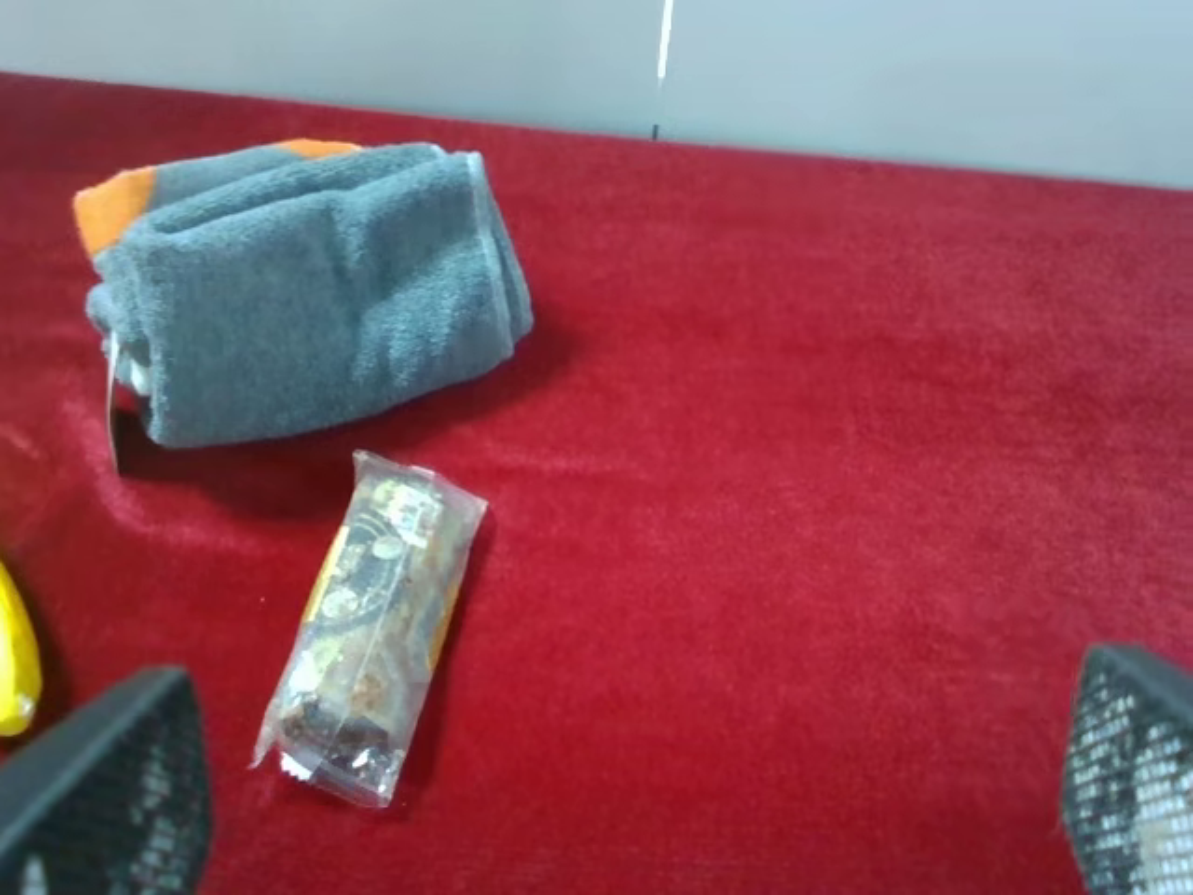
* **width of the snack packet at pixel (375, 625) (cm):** 5
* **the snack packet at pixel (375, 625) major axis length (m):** 0.13
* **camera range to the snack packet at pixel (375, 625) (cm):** 40
